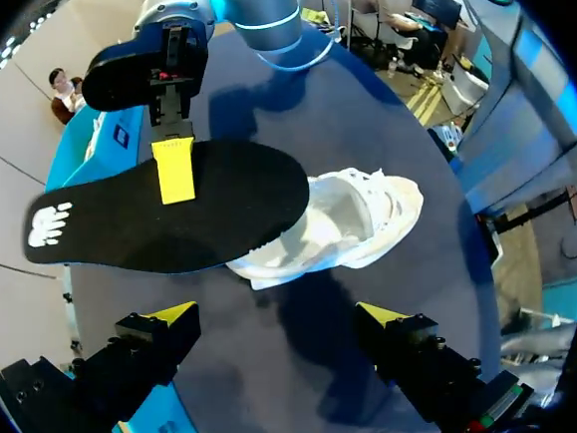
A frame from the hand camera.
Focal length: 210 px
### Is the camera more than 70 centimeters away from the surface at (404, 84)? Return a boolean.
True

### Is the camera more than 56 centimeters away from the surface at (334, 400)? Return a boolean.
False

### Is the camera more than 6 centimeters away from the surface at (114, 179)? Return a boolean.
True

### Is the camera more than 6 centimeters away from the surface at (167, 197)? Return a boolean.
True

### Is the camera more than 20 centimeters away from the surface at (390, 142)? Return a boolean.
True

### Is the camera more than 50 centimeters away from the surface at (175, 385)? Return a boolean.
False

